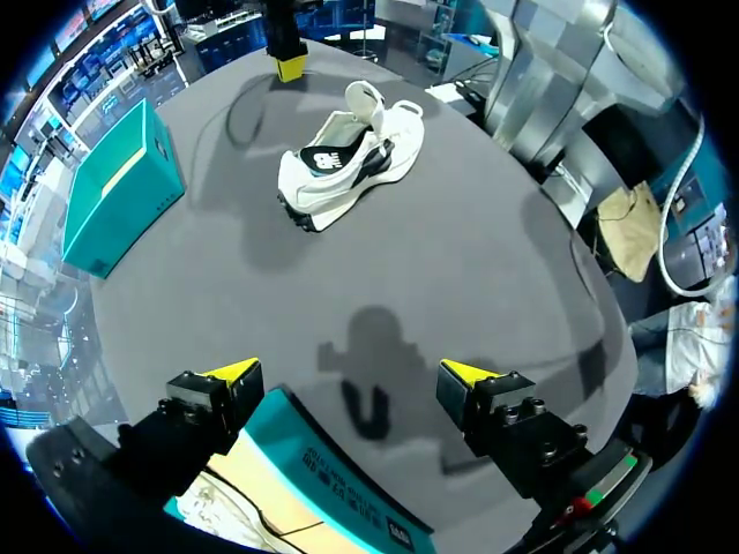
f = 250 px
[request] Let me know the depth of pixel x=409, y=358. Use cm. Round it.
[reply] Somewhere near 31 cm.
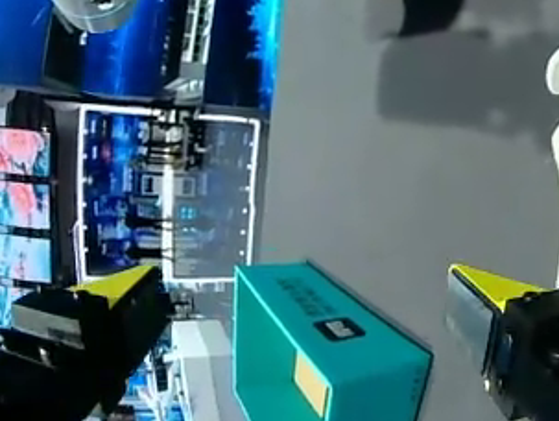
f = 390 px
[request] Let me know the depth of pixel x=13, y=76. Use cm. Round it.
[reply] Somewhere near 186 cm.
